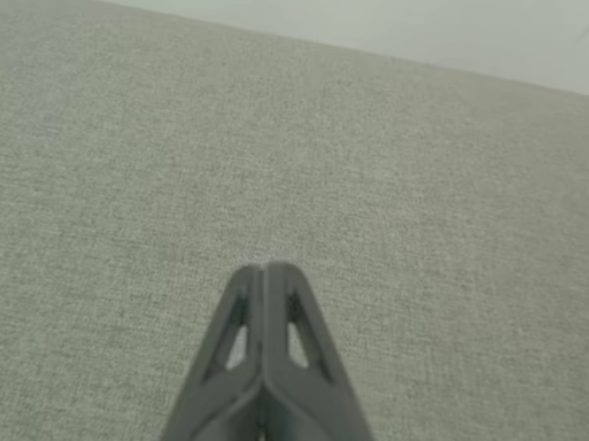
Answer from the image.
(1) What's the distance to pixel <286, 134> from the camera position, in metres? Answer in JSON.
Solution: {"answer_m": 0.31}
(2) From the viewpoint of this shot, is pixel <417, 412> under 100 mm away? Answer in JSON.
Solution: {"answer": false}
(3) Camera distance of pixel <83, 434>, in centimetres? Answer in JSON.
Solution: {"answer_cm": 17}
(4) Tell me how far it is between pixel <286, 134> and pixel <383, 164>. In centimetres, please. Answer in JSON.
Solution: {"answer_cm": 5}
